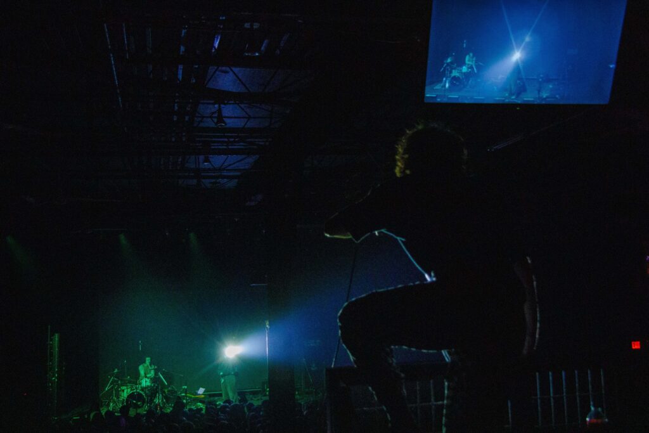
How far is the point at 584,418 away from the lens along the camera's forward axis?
9.84 ft

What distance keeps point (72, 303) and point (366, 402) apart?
27.3 feet

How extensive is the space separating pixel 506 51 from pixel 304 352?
12.9 m

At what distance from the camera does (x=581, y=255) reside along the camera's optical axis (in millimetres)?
9789

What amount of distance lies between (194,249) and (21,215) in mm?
6512

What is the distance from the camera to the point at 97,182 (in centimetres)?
1184

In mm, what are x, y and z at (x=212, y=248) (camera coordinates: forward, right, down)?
(16594, -3375, 975)

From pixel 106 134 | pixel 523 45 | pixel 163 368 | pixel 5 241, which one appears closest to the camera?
pixel 523 45

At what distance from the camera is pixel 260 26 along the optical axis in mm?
5035

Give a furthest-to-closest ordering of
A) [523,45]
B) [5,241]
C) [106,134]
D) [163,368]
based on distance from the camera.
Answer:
[163,368] → [5,241] → [106,134] → [523,45]

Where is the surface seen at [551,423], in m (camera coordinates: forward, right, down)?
(2.77, 1.14, 1.04)

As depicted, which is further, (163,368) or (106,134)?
(163,368)

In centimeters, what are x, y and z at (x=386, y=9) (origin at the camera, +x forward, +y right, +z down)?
(435, 49, -164)

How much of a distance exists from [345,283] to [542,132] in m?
9.05

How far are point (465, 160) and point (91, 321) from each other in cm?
1532

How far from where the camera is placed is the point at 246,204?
13.2 metres

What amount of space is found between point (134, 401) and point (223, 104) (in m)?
9.43

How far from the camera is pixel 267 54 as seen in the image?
579 cm

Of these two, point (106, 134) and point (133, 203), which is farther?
point (133, 203)

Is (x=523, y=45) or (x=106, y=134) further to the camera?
(x=106, y=134)

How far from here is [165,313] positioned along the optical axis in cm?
1673

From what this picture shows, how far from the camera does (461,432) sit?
1.89 metres

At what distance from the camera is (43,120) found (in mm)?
8234
